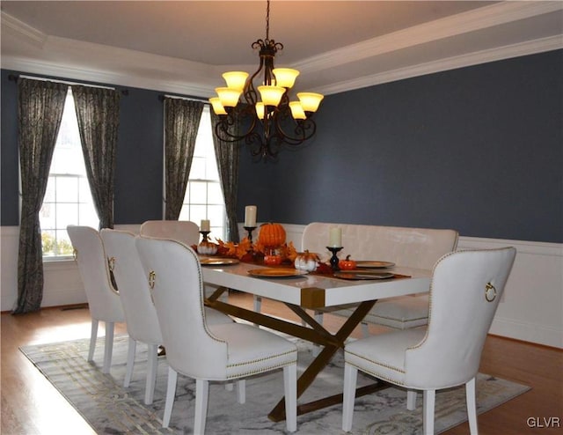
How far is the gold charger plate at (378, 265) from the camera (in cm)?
320.0
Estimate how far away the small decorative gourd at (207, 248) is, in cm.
358.0
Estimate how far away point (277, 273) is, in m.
2.643
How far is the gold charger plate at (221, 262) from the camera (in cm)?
312.3
